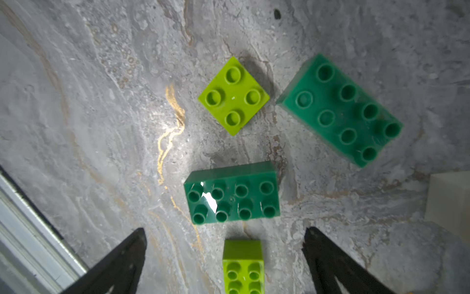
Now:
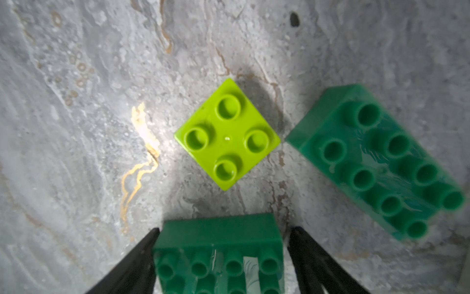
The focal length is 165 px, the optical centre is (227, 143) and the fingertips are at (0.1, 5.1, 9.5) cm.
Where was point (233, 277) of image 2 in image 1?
[241, 199]
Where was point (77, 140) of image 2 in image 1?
[127, 113]
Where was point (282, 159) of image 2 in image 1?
[274, 118]
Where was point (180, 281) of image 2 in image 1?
[203, 207]
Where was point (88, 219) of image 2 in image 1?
[134, 174]
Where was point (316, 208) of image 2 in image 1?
[303, 155]
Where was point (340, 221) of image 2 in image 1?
[323, 166]
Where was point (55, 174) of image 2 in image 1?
[111, 140]
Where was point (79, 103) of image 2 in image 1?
[128, 86]
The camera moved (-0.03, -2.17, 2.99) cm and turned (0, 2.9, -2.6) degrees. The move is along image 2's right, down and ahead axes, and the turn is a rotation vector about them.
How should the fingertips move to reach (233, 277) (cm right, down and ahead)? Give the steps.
Same point in image 1: (241, 199)
Lens distortion: small
With the camera's turn undone = (241, 199) rotated by (0, -2.9, 2.6) degrees = (230, 199)
Parallax in y = 199 - 277 = -78 px
Pixels from centre = 199 - 143 = 56 px
Depth = (focal length * move down - pixels from centre * move ahead) / parallax = (165 * (-2.17) - 56 * 2.99) / (-78) = (-358.05 - 167.44) / (-78) = -525.49 / (-78) = 6.7 cm
Right of the camera ~ 0.3 cm
Down from the camera ~ 5.1 cm
From the fingertips = (right, down, depth) - fingertips = (0.3, 5.1, 6.7) - (0.1, 5.1, 9.5) = (0.2, 0.0, -2.8) cm
Between the fingers? maybe
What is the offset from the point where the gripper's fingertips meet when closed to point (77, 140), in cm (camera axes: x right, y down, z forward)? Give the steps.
Same point in image 1: (127, 113)
Lens distortion: small
With the camera's turn undone = (127, 113) rotated by (0, -2.9, 2.6) degrees = (117, 107)
Parallax in x = 117 - 77 = 40 px
Pixels from centre = 117 - 227 = -110 px
Depth = (focal length * move right - pixels from centre * move ahead) / parallax = (165 * (-0.03) - (-110) * 2.99) / 40 = (-4.95 - (-328.9)) / 40 = 323.95 / 40 = 8.1 cm
Right of the camera = (x - centre x) * depth / focal length = (77 - 227) * 8.1 / 165 = -7.4 cm
Down from the camera = (y - centre y) * depth / focal length = (140 - 143) * 8.1 / 165 = -0.1 cm
From the fingertips = (right, down, depth) - fingertips = (-7.4, -0.1, 8.1) - (0.1, 5.1, 9.5) = (-7.5, -5.2, -1.4) cm
Between the fingers? no
